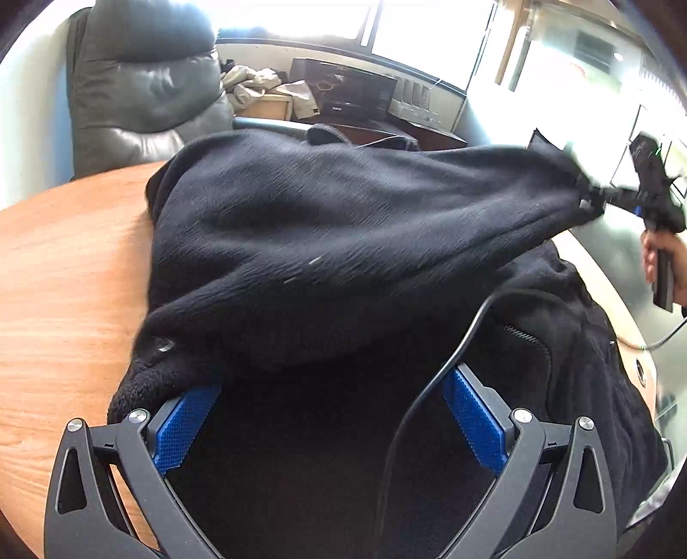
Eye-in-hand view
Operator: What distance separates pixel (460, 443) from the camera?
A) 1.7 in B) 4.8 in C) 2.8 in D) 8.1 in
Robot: B) 4.8 in
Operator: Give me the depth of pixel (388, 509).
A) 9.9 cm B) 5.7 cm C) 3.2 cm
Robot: A) 9.9 cm
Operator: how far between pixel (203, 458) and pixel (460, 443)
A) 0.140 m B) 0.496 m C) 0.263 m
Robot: A) 0.140 m
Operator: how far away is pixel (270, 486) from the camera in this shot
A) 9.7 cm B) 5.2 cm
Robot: A) 9.7 cm
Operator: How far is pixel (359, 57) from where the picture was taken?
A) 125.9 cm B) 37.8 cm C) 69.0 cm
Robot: A) 125.9 cm
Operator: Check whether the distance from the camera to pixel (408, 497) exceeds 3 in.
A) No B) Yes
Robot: B) Yes
